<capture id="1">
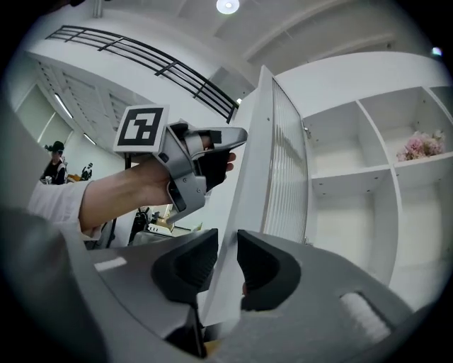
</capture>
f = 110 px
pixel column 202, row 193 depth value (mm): 137
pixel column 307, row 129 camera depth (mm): 368
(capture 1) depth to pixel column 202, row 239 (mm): 82
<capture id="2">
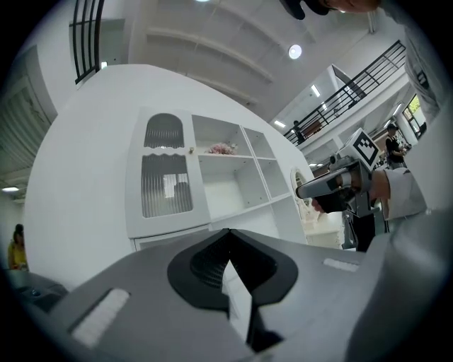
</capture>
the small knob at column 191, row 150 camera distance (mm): 455
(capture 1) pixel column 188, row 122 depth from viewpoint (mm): 1247
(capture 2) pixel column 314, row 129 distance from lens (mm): 3183
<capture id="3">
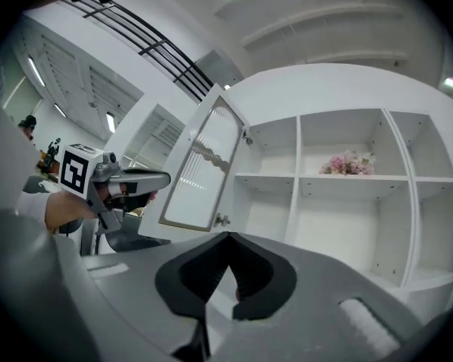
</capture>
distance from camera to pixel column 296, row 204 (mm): 329
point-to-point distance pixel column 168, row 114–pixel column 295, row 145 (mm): 1574
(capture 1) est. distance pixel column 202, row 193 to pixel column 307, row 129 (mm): 501
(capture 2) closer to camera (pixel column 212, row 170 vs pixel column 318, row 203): pixel column 318, row 203
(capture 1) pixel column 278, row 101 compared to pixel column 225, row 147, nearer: pixel column 225, row 147
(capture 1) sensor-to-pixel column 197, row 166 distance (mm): 155
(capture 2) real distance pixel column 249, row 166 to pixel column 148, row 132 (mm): 627
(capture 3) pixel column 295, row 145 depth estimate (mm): 615
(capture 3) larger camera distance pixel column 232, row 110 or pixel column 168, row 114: pixel column 168, row 114
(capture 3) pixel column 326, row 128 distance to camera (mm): 416
